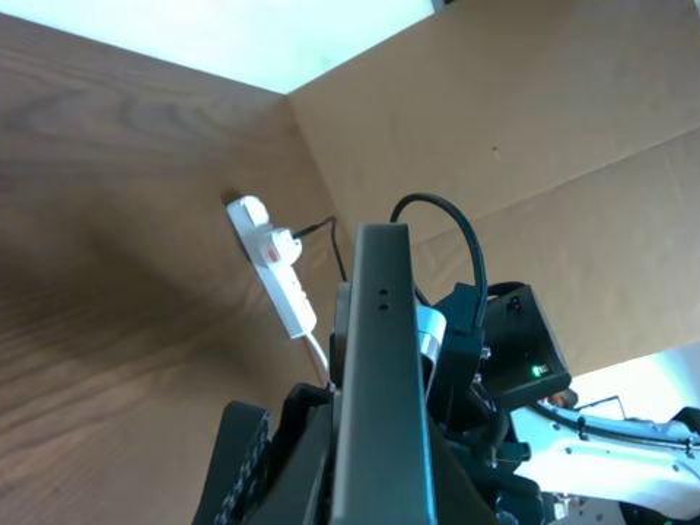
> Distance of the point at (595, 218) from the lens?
35.7 in
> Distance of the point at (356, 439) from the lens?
2.9 in
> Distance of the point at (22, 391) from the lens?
13.1 in
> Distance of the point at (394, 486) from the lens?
2.7 in
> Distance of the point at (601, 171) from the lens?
34.8 in
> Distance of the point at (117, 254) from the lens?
17.8 in
